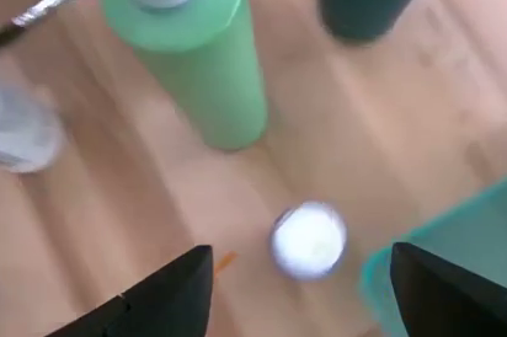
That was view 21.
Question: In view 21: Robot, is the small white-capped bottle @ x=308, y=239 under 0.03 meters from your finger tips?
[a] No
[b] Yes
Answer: [a]

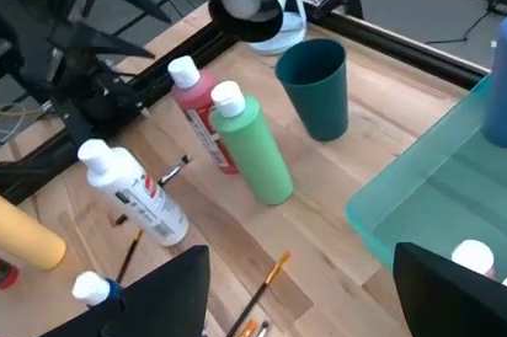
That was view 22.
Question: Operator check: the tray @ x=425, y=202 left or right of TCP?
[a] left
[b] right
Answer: [b]

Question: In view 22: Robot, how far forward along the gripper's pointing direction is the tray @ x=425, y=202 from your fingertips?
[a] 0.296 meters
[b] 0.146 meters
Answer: [a]

